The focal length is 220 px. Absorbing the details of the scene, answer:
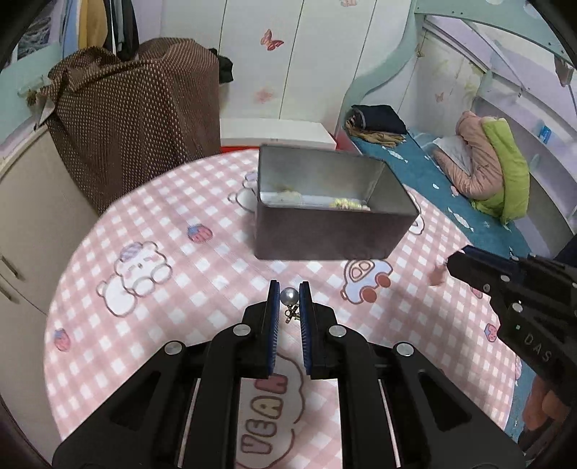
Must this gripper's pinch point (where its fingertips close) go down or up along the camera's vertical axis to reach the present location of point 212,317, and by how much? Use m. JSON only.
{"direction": "down", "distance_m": 0.032}

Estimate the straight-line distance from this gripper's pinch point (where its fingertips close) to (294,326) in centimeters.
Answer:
5.2

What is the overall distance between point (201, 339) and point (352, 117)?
128.7 cm

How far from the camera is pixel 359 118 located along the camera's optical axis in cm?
104.6

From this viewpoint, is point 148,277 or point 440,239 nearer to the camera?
point 148,277

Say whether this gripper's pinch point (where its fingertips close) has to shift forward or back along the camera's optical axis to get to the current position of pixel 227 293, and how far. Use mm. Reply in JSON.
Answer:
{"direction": "forward", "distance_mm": 43}

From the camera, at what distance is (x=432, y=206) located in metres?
0.305

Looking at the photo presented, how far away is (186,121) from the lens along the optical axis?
538mm

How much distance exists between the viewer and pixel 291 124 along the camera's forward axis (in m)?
1.182

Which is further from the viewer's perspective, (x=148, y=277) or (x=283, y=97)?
(x=283, y=97)

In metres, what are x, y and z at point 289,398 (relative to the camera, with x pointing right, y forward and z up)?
(0.000, 0.124, -0.117)

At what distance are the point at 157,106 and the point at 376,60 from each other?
1231 millimetres

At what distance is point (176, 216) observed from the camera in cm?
21.8

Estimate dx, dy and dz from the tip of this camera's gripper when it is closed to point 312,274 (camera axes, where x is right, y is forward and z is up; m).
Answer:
(0.021, 0.067, -0.004)

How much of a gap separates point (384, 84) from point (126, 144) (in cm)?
139.3

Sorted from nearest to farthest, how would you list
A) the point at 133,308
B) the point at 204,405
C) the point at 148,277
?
the point at 204,405
the point at 133,308
the point at 148,277

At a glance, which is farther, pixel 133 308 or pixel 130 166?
pixel 130 166

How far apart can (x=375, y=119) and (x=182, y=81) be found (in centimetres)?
97.8

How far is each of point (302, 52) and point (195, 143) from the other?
33.08 inches

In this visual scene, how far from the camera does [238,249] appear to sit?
0.204m

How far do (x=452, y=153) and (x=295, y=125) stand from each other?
97.4cm

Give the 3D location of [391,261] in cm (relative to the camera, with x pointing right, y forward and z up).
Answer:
(11.0, 22.0, -3.2)

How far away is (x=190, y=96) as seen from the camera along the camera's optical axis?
0.535 meters

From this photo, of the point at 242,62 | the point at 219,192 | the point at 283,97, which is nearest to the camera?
the point at 219,192

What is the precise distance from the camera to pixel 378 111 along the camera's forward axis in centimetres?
106.0

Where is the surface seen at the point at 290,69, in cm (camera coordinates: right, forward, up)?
(0.9, 99.1, 90.6)

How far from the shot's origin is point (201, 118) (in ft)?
2.159
